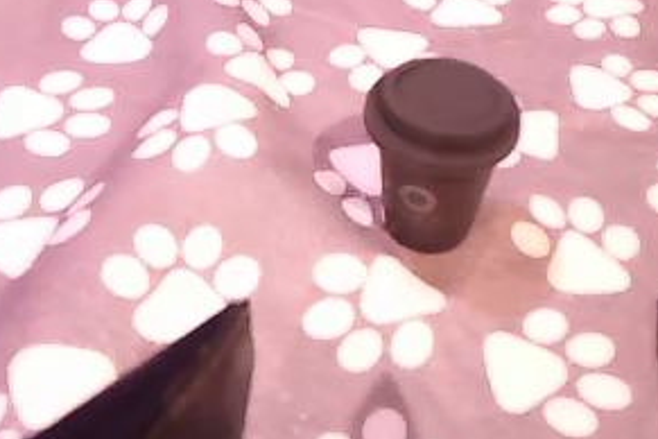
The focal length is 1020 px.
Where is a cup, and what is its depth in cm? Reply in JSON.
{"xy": [439, 118], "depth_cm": 22.2}
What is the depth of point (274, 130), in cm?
26.7
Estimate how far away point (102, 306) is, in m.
0.22
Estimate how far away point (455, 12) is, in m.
0.33
